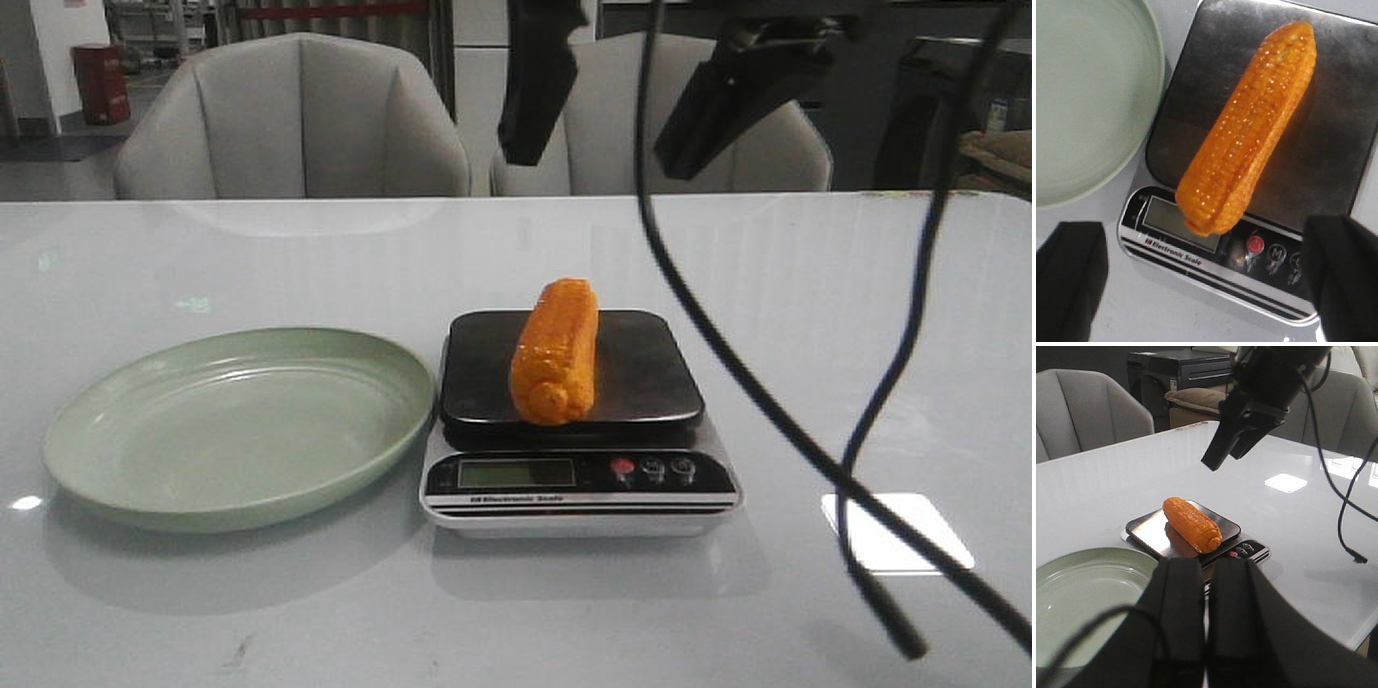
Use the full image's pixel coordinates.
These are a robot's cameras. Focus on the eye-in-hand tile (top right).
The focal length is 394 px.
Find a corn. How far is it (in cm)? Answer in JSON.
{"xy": [1250, 137], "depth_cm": 21.8}
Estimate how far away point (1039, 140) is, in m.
0.31
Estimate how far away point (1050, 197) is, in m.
0.29
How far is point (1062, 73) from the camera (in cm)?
32.0
